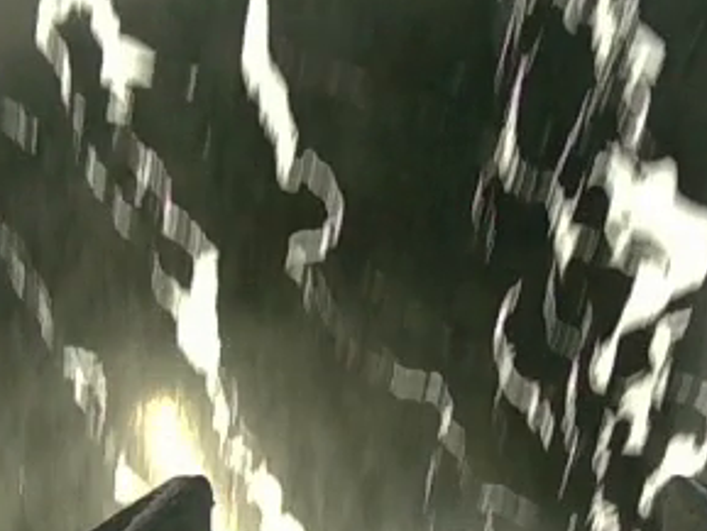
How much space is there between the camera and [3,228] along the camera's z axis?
27.6 cm

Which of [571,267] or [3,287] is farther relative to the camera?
[3,287]

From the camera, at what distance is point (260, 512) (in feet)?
0.885

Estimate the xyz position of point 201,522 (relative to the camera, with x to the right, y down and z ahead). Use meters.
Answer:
(-0.023, 0.039, 0.146)

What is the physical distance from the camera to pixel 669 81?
246 millimetres

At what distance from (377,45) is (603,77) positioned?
0.059m

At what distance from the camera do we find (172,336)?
10.65 inches

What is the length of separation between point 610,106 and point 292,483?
134mm

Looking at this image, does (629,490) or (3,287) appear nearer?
(629,490)

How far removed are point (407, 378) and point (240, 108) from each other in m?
0.084

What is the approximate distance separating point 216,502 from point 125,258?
0.073 meters

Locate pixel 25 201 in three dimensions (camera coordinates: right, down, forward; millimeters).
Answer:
(-89, -17, 275)

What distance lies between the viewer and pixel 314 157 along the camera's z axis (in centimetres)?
26.2

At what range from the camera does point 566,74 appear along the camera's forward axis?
25.0cm

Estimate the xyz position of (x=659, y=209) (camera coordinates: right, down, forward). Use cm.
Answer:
(8.0, -1.5, 24.8)

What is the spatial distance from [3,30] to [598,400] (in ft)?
0.615

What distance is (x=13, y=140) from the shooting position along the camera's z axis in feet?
0.899

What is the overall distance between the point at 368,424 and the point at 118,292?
78 mm

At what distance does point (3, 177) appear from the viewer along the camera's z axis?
0.275 metres

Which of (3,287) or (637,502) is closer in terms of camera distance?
(637,502)

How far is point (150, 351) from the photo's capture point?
0.272 metres
